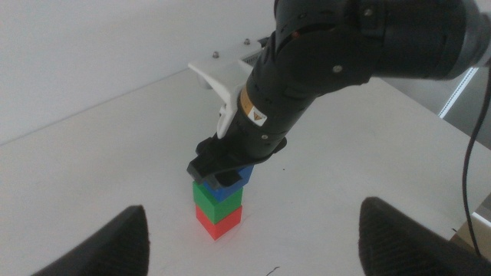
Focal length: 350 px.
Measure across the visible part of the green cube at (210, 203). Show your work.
Real size ≈ 6.3 cm
Edge pixels: (194, 201), (237, 207)
Apparent size = √((237 − 194)² + (207 − 201)²) = 43 px
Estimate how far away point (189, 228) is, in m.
0.552
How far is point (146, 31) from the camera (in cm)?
68.5
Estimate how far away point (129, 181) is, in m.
0.607
